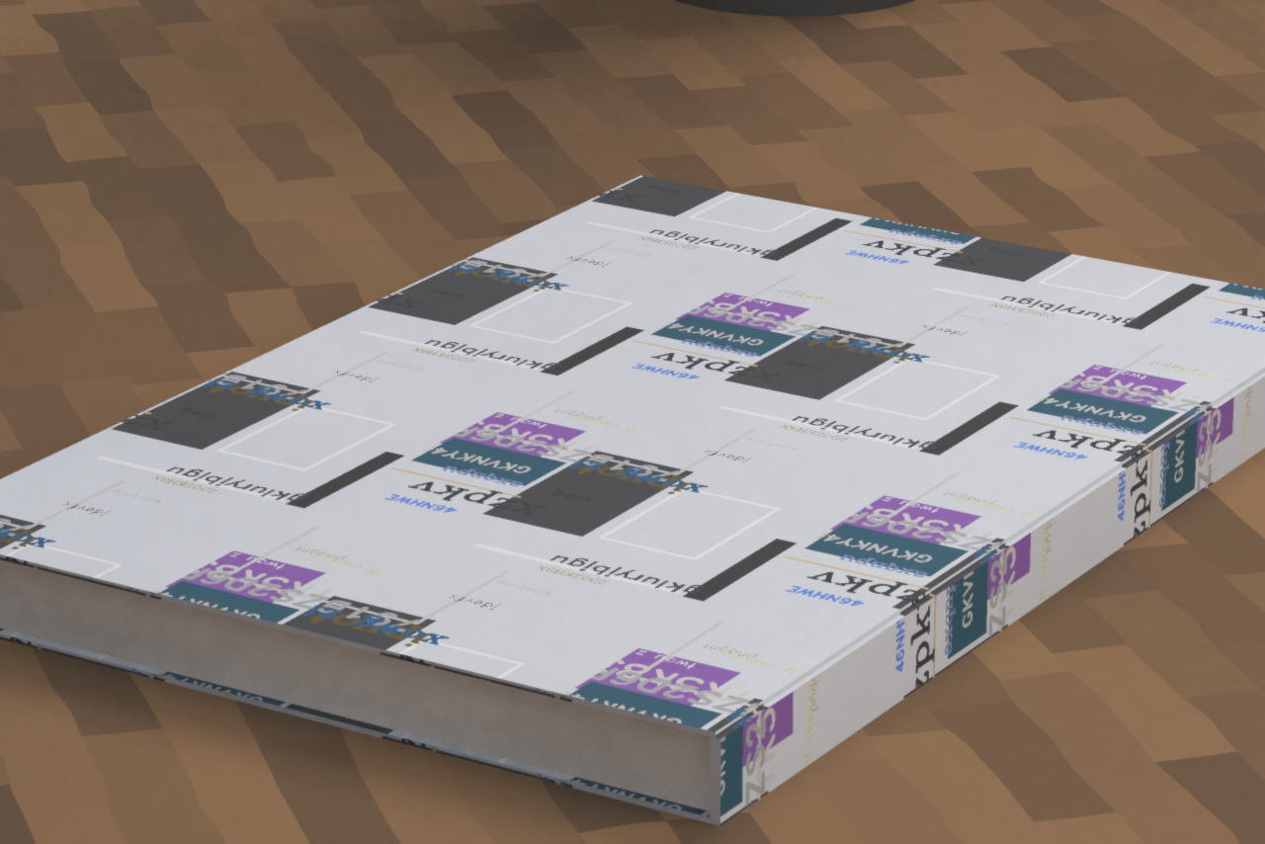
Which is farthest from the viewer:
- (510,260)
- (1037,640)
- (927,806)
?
(510,260)

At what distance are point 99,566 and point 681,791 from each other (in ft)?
0.388

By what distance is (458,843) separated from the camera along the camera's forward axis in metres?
0.748

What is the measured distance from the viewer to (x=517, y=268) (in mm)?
966

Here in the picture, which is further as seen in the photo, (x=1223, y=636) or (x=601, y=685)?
(x=1223, y=636)

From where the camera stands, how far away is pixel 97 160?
1091 millimetres

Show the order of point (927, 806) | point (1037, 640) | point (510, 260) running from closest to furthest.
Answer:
point (927, 806)
point (1037, 640)
point (510, 260)

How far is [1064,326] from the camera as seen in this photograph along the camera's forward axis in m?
0.932

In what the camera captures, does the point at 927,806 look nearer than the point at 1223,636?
Yes

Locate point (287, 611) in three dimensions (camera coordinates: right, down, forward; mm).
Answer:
(-57, 31, 796)

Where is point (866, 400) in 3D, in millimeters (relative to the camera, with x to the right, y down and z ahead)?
(43, -4, 892)

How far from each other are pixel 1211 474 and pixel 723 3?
0.347 metres

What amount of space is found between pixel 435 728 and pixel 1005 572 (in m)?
0.109

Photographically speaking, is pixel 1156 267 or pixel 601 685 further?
pixel 1156 267

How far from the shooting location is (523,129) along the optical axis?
1114 mm

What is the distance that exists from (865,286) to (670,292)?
0.128 ft

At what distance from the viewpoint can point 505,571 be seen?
2.665ft

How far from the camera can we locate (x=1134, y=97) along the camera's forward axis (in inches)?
44.80

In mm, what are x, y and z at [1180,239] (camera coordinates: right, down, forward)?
(118, -39, 1035)

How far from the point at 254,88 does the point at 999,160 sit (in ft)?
0.604

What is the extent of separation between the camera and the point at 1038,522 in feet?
2.742

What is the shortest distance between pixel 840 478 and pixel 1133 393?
7.2 cm

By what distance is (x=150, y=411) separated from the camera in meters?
0.887
